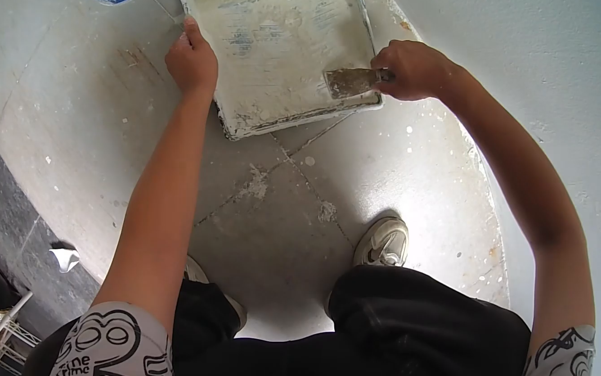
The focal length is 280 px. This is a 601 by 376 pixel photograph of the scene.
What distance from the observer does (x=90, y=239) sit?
0.537m

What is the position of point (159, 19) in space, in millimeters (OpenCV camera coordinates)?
(-249, -328, 401)

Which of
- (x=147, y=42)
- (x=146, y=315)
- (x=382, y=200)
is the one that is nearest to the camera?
(x=146, y=315)

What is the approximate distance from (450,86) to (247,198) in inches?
15.87

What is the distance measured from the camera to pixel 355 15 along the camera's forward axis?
1.360ft

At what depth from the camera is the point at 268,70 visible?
0.436m

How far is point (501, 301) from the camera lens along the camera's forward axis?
28.52 inches

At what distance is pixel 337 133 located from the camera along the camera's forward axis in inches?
19.76

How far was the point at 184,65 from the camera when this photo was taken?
1.139ft

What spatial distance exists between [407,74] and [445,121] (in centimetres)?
24.7

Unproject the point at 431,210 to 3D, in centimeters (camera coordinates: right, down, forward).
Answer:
(29.7, 4.4, 57.6)

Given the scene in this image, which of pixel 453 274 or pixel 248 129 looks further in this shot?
pixel 453 274

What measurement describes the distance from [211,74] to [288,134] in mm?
179

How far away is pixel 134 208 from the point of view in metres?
0.258

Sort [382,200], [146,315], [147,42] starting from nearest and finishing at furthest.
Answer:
[146,315] < [147,42] < [382,200]

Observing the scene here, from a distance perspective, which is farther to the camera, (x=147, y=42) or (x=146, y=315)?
(x=147, y=42)

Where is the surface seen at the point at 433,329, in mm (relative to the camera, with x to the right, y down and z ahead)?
(120, 116, 197)

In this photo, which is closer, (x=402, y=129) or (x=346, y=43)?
(x=346, y=43)

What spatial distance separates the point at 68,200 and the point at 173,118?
44.5cm

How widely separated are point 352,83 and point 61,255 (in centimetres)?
82.6

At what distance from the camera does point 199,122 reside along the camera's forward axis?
13.69 inches

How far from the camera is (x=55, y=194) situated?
0.487 meters

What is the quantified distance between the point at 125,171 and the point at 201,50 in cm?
31.0
